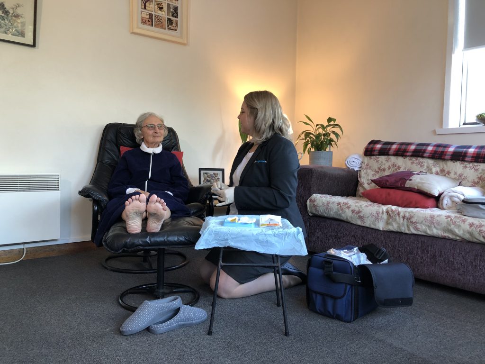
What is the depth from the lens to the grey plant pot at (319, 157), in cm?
351.4
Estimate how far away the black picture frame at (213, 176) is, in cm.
354.9
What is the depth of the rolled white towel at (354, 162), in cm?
321.3
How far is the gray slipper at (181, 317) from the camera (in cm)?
159.9
